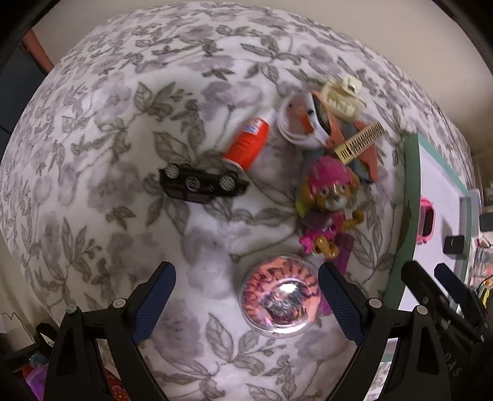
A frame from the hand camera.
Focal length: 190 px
Would shoving the cloth @ column 161, row 85 rightward bring it closer to the middle of the picture?

yes

Is it false that the cloth @ column 161, row 85 sits left of the photo's centre?

no

